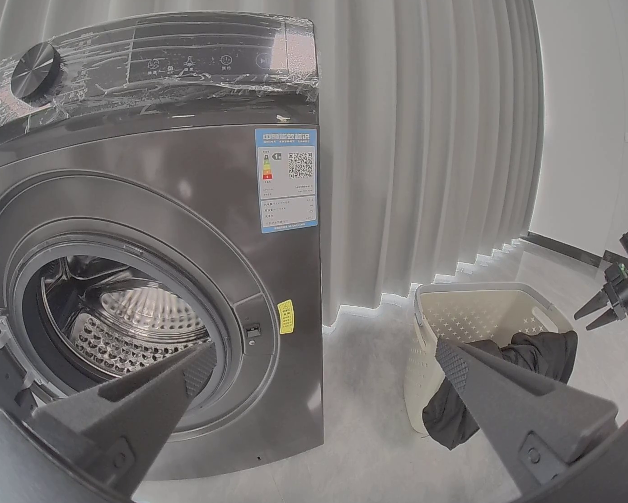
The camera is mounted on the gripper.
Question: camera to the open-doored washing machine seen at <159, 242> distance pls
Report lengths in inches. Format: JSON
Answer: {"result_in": 8.7}

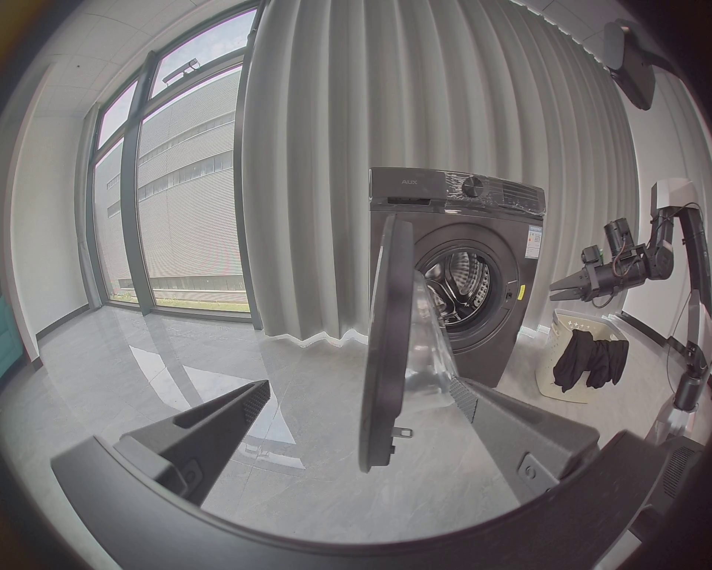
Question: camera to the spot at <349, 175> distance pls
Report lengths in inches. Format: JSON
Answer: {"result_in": 33.4}

